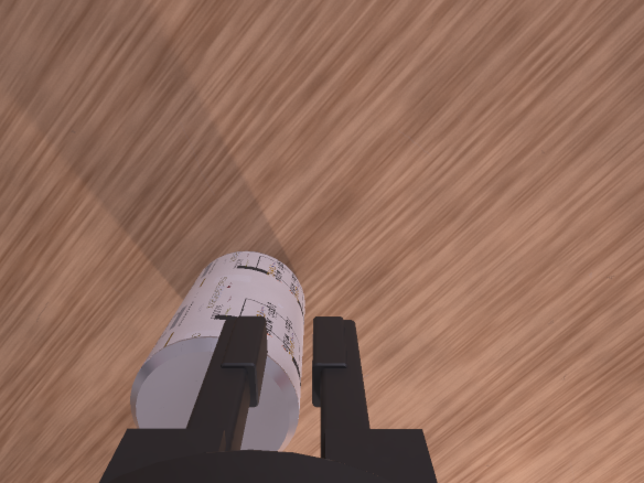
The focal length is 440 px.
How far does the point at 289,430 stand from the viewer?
0.627ft

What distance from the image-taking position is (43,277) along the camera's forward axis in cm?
28.4

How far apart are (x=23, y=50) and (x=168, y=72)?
7.9cm

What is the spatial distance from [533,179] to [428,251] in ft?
0.249

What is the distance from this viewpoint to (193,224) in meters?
0.273

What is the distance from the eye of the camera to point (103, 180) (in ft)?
0.864

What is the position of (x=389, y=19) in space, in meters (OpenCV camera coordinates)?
(0.037, -0.120, 0.237)

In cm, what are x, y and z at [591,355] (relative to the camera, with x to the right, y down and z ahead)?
(19.0, 8.0, 30.8)

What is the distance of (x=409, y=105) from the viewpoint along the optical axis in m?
0.251

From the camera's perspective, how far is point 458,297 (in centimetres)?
29.2

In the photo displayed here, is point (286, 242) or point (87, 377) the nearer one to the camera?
point (286, 242)

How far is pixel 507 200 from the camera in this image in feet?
0.888

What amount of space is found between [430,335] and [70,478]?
301 mm

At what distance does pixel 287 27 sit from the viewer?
0.237m

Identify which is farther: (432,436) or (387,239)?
(432,436)

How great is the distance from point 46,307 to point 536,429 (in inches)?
14.24
